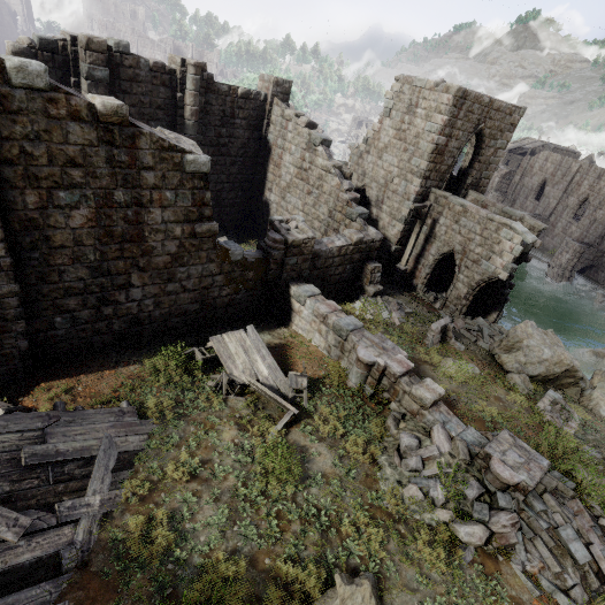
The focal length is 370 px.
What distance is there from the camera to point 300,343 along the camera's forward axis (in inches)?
534

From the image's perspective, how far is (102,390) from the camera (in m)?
9.76

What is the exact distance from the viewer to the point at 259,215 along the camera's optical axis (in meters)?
23.2

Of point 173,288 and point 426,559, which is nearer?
point 426,559

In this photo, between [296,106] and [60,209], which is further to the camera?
[296,106]

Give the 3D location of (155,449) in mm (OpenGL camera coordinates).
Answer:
(-3474, -3486, -8481)

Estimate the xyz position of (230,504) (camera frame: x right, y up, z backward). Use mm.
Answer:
(-1544, -4339, -7607)

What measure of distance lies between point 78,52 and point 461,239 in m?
18.4

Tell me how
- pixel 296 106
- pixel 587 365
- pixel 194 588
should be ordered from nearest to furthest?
1. pixel 194 588
2. pixel 587 365
3. pixel 296 106

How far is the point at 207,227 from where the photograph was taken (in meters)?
11.3

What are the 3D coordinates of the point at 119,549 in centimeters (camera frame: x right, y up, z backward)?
(-337, -453, -645)

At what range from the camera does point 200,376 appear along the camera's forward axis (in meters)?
10.9

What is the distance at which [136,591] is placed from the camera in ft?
19.4

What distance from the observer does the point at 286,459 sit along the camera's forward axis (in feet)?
28.1

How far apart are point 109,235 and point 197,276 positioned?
9.85 feet

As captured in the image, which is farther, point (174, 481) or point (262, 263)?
point (262, 263)

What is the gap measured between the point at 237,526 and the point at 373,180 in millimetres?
20106

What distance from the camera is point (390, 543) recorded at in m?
7.48

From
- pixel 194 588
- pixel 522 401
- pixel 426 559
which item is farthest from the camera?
pixel 522 401

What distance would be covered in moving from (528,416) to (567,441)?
4.17 feet

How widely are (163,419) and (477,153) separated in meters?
20.8

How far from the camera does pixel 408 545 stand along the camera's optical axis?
7.50 m

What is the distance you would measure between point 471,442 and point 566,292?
34.9 m
